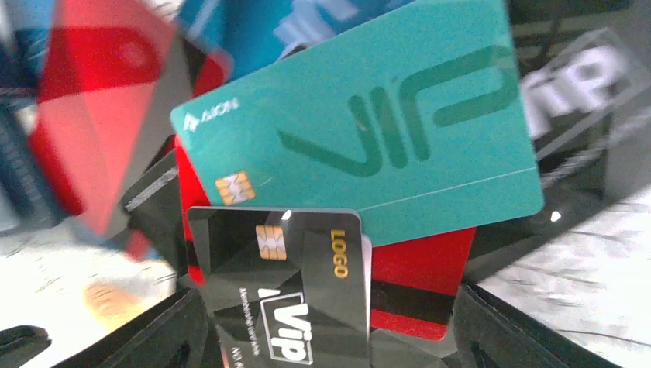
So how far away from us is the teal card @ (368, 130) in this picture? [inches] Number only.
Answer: 3.1
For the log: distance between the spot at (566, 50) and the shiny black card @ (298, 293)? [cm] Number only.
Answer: 9.0
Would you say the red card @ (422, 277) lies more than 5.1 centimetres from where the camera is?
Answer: Yes.
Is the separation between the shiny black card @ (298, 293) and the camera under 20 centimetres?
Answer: Yes.
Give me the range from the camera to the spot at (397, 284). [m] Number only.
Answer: 0.092
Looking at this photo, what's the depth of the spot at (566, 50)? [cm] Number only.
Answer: 6.4
